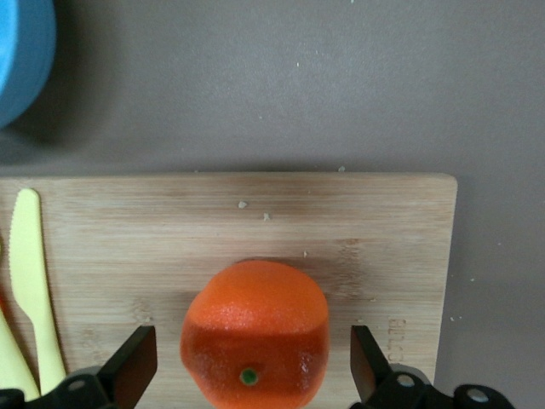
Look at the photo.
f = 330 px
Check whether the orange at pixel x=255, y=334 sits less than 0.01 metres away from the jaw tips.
no
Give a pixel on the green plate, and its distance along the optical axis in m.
not found
